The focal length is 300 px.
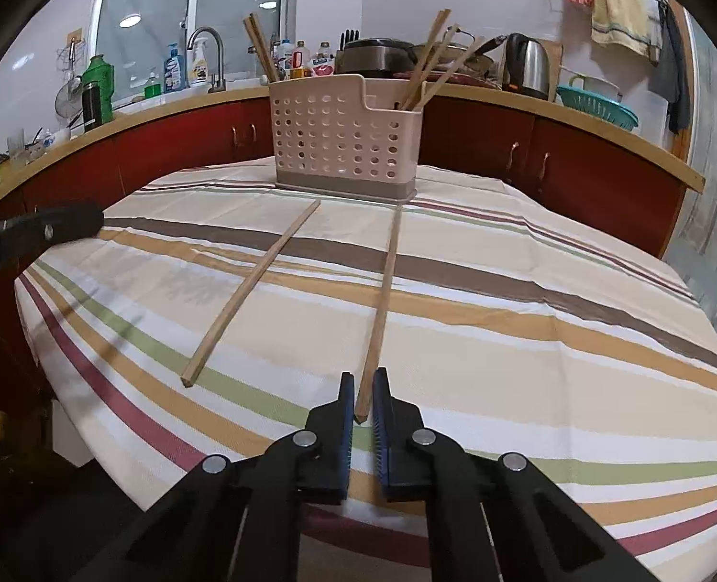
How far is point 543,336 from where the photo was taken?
6.09 inches

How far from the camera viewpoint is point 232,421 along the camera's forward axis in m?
0.113

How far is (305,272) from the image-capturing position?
206 mm

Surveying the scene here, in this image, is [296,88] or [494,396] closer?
[494,396]

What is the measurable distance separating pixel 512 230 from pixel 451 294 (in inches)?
5.84

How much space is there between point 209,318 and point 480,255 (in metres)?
0.210

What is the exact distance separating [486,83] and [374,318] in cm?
106.0

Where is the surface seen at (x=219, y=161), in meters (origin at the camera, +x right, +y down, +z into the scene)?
(-0.429, -0.407, 0.776)

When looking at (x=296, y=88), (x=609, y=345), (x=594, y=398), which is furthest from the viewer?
(x=296, y=88)

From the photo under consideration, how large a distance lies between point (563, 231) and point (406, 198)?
20.2cm

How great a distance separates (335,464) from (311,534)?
40mm

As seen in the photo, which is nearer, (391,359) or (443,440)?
(443,440)

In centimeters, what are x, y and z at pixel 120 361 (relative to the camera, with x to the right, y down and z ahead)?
(-14.7, 4.1, 13.3)

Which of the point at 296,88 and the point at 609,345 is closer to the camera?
the point at 609,345

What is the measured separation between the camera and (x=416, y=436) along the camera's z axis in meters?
0.077

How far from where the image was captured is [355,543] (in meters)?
0.074

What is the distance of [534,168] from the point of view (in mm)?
545

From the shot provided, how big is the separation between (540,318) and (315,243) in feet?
0.592

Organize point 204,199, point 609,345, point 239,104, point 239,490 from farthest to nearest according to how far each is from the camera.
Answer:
1. point 239,104
2. point 204,199
3. point 609,345
4. point 239,490

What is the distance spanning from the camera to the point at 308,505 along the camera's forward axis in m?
0.086

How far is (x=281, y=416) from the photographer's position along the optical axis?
11.7 cm

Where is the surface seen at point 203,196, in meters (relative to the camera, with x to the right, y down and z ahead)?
(-0.221, -0.138, 0.362)

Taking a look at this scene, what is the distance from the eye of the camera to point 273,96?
0.295 metres
